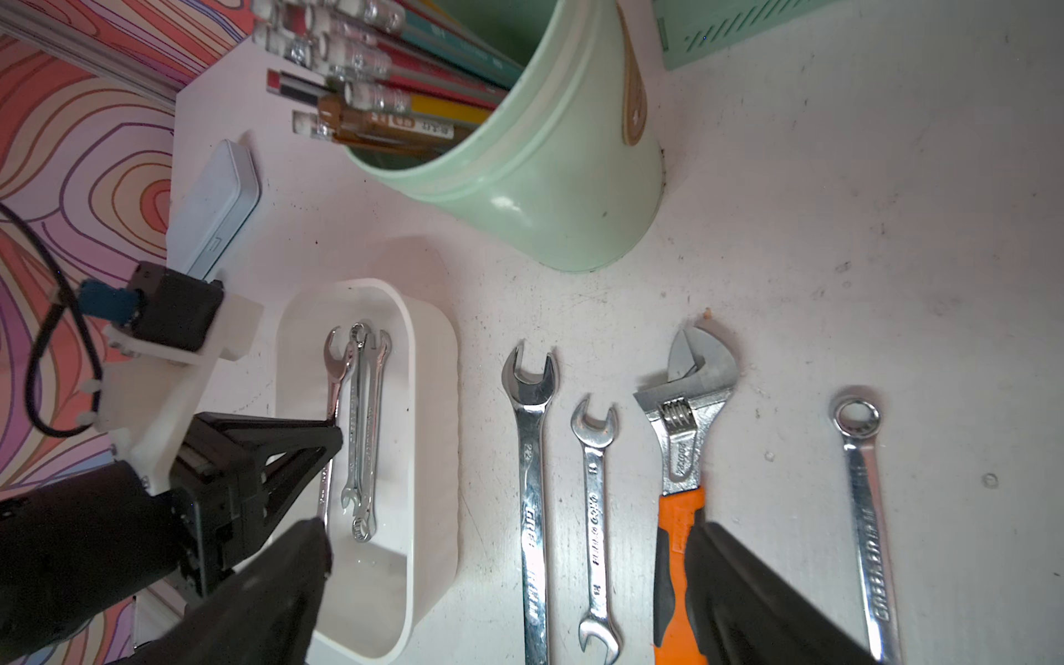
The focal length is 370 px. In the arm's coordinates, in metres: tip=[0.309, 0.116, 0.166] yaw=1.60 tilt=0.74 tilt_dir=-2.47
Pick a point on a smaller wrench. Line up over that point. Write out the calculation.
Smaller wrench: at (859, 433)
Spot straight below the gripper: (639, 445)
Gap right in the image ~ 0.104 m
Gap up in the image ~ 0.015 m
Image right, in the arm's axes = (cos(yaw), sin(yaw)) = (cos(1.60), sin(1.60)) = (-0.029, 1.000)
Image up, in the arm's axes = (-sin(yaw), cos(yaw)) = (-1.000, -0.029)
Move = gap right * image right + gap up * image up = 0.104 * (-0.029, 1.000) + 0.015 * (-1.000, -0.029) = (-0.018, 0.104) m
Target = tip + move = (0.309, 0.116) + (-0.018, 0.104) = (0.291, 0.220) m
Length of the move = sqrt((-0.018)**2 + 0.104**2) = 0.106 m
Lined up to begin with (within 0.02 m)? 0.106 >= 0.02, so no
